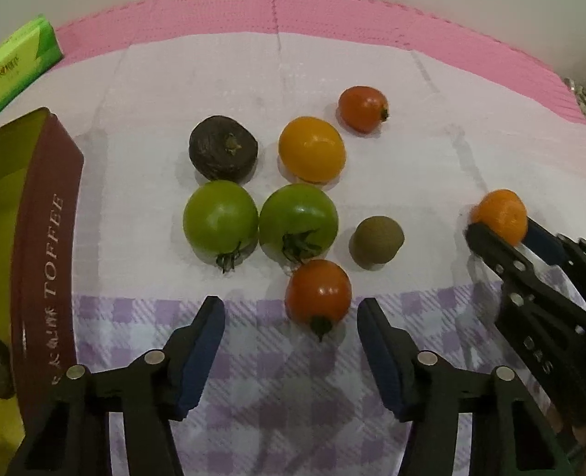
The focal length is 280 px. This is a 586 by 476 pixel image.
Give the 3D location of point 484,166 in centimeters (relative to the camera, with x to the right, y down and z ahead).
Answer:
(15.4, -5.5, 18.5)

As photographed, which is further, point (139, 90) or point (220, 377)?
point (139, 90)

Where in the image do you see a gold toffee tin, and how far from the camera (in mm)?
(45,238), 106 mm

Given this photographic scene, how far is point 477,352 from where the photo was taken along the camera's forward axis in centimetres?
13.6

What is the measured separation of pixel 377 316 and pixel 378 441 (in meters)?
0.08

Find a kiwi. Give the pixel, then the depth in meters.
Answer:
[376, 242], 0.131 meters

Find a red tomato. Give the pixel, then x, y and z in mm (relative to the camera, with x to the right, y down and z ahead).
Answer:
(318,291), at (10, 22, 113)

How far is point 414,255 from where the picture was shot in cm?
15.3

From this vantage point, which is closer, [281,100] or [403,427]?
[403,427]

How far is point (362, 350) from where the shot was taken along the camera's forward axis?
13.1cm

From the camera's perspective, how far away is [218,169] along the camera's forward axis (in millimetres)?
138

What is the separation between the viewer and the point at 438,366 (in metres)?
0.07

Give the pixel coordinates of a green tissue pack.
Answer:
(13, 71)

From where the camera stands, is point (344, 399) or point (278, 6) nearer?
point (344, 399)

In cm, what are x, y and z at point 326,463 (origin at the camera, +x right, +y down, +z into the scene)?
(1.7, 11.3, 10.8)

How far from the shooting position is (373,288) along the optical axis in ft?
0.47

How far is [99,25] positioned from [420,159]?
1.363ft

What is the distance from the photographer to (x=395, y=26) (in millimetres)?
258

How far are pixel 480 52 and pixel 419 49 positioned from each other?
0.14 meters

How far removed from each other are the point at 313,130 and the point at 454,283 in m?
0.12

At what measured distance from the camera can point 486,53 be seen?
27.8 centimetres

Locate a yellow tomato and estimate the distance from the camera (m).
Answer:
[312,149], 0.140 m
